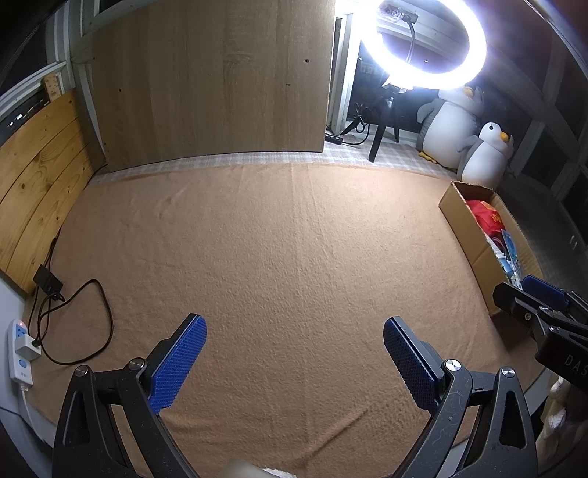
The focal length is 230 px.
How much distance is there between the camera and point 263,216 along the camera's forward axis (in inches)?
13.53

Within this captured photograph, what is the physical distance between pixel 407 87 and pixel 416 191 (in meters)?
0.243

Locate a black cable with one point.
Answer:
[36,343]

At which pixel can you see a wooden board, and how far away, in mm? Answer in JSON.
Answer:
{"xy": [213, 85], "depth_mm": 340}

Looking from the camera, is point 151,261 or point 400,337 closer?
point 400,337

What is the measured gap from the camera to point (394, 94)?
1.275 ft

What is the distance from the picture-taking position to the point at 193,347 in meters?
0.095

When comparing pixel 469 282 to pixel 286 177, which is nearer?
pixel 469 282

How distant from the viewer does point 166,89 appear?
1.061 ft

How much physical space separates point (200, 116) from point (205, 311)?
0.388 metres

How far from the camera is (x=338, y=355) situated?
23.1 cm

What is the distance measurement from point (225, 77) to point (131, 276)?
0.397m

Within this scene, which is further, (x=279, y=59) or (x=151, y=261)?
(x=279, y=59)

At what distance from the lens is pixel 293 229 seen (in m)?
0.332

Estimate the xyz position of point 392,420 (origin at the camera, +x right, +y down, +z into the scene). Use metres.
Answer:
(0.108, 0.189, 0.183)

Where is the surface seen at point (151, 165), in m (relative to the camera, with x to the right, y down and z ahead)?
(-0.339, -0.202, 0.428)

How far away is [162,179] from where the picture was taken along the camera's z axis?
39.3cm

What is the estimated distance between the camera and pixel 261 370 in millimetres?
216

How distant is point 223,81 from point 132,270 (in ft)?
1.257
